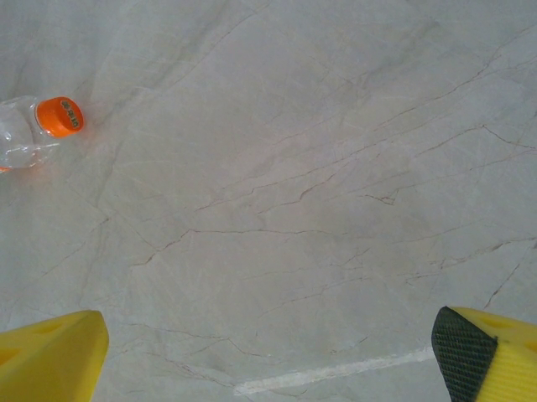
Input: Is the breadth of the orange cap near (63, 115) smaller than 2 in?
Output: yes
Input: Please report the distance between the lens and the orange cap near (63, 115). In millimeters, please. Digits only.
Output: 260
